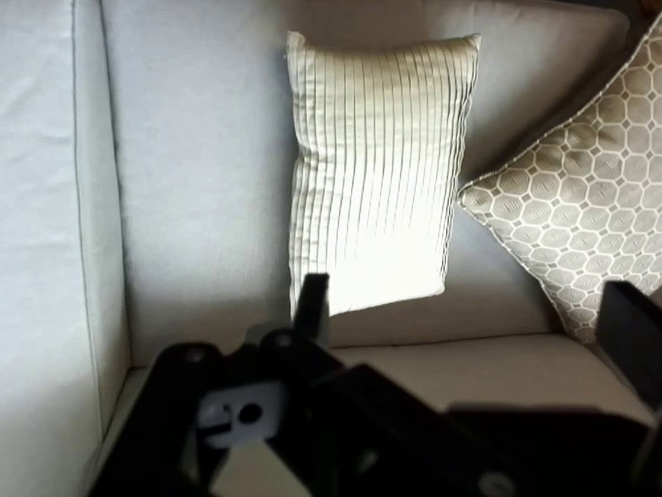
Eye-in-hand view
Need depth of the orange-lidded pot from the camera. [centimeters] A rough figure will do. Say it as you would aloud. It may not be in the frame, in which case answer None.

None

please estimate depth for the larger lattice-patterned pillow
[centimeters] A rough figure will do. Say it as you would aloud. It may not be in the frame, in which case answer None.

seventy-eight centimetres

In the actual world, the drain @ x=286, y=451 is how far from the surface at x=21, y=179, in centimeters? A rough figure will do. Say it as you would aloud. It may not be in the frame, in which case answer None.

None

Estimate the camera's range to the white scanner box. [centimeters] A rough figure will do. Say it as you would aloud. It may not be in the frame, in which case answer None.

None

Where in the image can you see the small white ribbed pillow? It may not be in the frame, in which case answer None.

x=377, y=173

